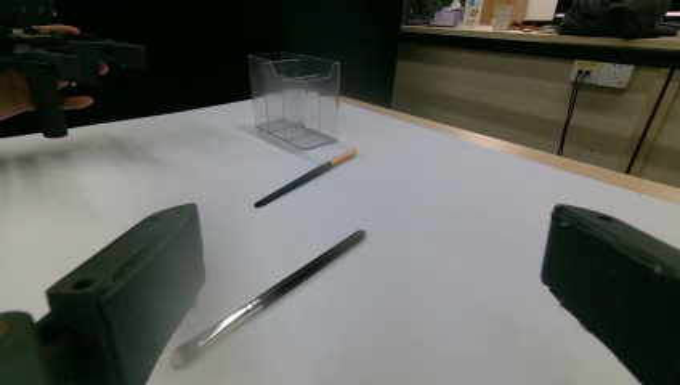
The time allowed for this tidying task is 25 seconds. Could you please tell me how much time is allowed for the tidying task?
The time allowed is 25 seconds.
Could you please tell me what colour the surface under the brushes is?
The surface is white.
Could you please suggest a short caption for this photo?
Brushes and a clear organiser on a table
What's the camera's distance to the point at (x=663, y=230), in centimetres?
28.8
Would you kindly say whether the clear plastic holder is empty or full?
The clear plastic holder is empty.
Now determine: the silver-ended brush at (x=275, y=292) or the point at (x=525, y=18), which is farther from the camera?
point at (x=525, y=18)
